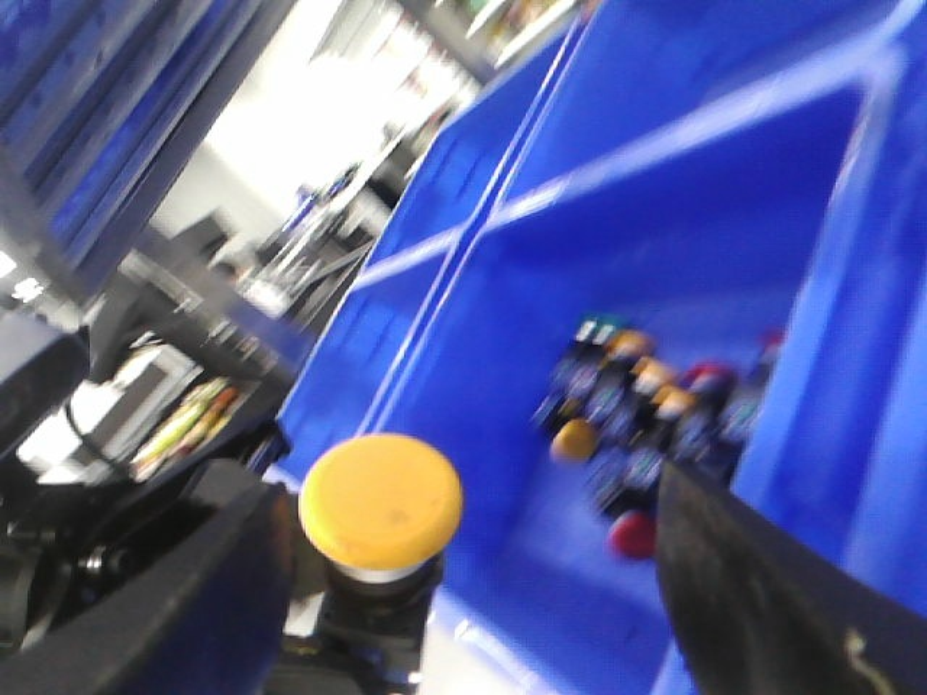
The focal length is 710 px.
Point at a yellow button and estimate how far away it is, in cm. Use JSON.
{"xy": [381, 500], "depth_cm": 17.1}
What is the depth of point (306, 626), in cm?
23.8
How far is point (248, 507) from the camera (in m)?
0.101
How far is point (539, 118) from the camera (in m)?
0.730
